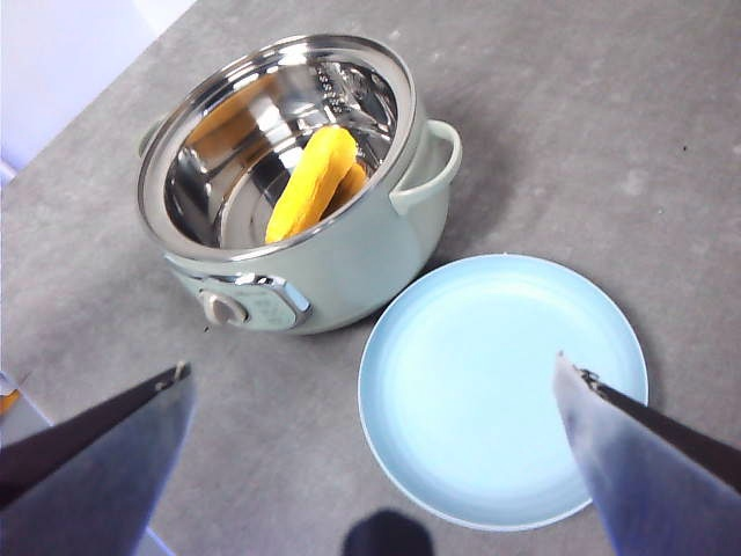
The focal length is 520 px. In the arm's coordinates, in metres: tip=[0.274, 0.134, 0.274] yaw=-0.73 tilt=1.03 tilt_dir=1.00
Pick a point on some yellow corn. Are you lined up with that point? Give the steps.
Yellow corn: at (330, 151)
Where the gripper would land, going straight down: (479, 549)
Gap right in the picture ≈ -0.086 m
Gap up in the picture ≈ 0.300 m
Picture right, in the arm's axes = (cos(yaw), sin(yaw)) = (cos(-0.73), sin(-0.73)) = (0.745, -0.667)
Picture up, in the arm's axes = (-sin(yaw), cos(yaw)) = (0.667, 0.745)
Move = gap right × picture right + gap up × picture up = -0.086 × (0.745, -0.667) + 0.300 × (0.667, 0.745) = (0.136, 0.281) m
New position = tip + move = (0.274, 0.134) + (0.136, 0.281) = (0.410, 0.415) m
Distance to move = √(0.136² + 0.281²) = 0.312 m
Lined up (within 0.02 m)? 0.312 ≥ 0.02, so no
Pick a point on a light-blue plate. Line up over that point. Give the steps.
Light-blue plate: at (461, 419)
Where the gripper would land, going straight down: (479, 549)
Gap right in the picture ≈ -0.003 m
Gap up in the picture ≈ 0.082 m
Picture right, in the arm's axes = (cos(yaw), sin(yaw)) = (cos(-0.73), sin(-0.73)) = (0.745, -0.667)
Picture up, in the arm's axes = (-sin(yaw), cos(yaw)) = (0.667, 0.745)
Move = gap right × picture right + gap up × picture up = -0.003 × (0.745, -0.667) + 0.082 × (0.667, 0.745) = (0.052, 0.063) m
New position = tip + move = (0.274, 0.134) + (0.052, 0.063) = (0.326, 0.197) m
Distance to move = √(0.052² + 0.063²) = 0.082 m
Lined up to begin with (within 0.02 m)? 0.082 ≥ 0.02, so no
